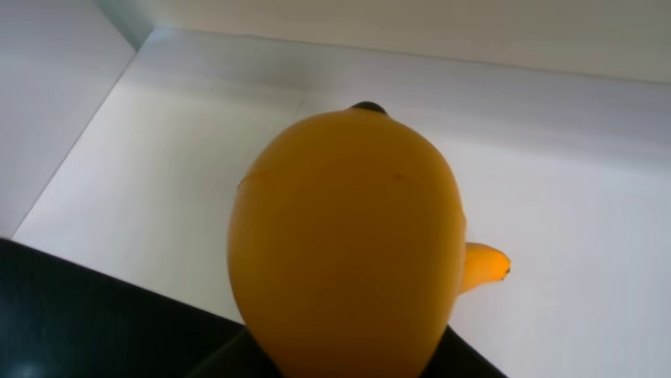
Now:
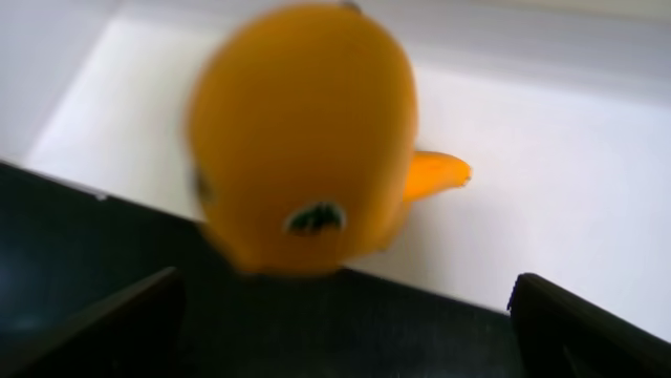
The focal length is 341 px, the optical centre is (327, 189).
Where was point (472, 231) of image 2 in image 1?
[505, 328]
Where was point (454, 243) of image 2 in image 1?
[485, 342]
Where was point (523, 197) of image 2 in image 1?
[562, 287]
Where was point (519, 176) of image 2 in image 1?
[555, 261]
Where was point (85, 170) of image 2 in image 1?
[74, 246]
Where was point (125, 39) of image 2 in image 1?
[126, 104]
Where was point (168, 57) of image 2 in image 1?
[169, 123]
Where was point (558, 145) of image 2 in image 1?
[597, 224]
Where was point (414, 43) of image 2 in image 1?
[427, 108]
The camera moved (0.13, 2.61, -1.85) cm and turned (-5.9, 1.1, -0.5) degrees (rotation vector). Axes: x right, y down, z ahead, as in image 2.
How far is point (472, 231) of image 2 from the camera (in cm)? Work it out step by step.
In image 1: (505, 328)
Lens distortion: small
With the camera's turn undone = (505, 328) rotated by (5.9, -1.1, 0.5) degrees = (490, 289)
Parallax in y = 289 - 231 = 58 px
Pixels from centre = 289 - 189 = 100 px
Depth = (focal length * move down - pixels from centre * move ahead) / parallax = (341 * 2.61 - 100 * (-1.85)) / 58 = (890.01 - (-185)) / 58 = 1075.01 / 58 = 18.5 cm
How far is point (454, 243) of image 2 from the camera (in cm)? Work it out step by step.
In image 1: (485, 342)
Lens distortion: small
With the camera's turn undone = (485, 342) rotated by (5.9, -1.1, 0.5) degrees = (470, 302)
Parallax in y = 302 - 243 = 59 px
Pixels from centre = 302 - 189 = 113 px
Depth = (focal length * move down - pixels from centre * move ahead) / parallax = (341 * 2.61 - 113 * (-1.85)) / 59 = (890.01 - (-209.05)) / 59 = 1099.06 / 59 = 18.6 cm
